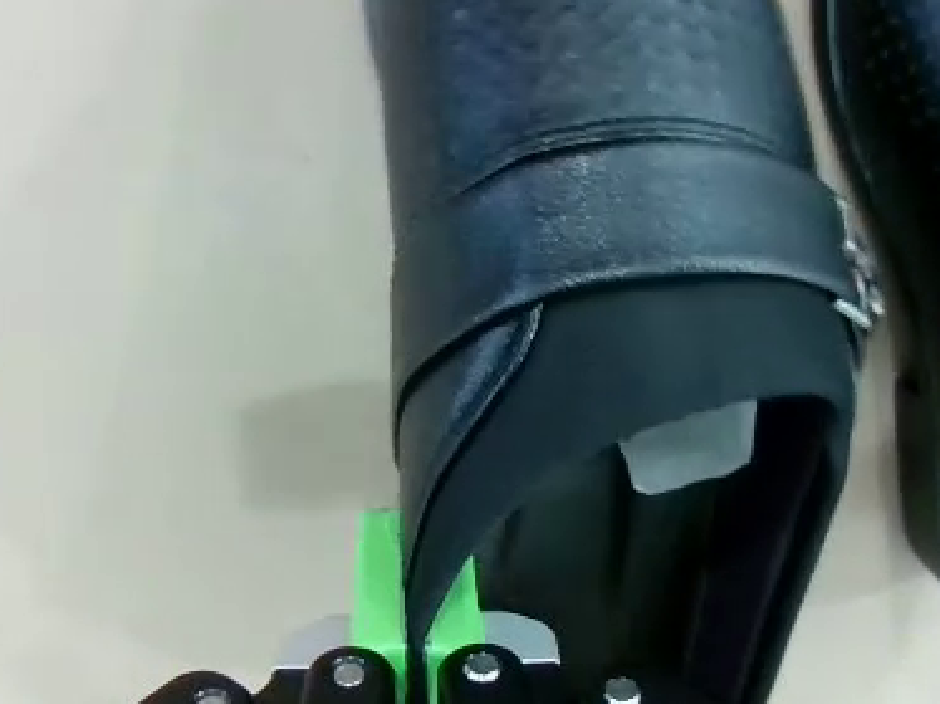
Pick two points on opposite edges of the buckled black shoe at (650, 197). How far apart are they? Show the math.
Real span ≈ 6.3 cm
Opposite edges: (393, 214), (825, 186)
Span in the image = √((825 - 393)² + (214 - 186)²) = 433 px
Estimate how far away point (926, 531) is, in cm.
23.5
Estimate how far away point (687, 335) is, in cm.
10.6
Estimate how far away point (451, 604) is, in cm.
11.8
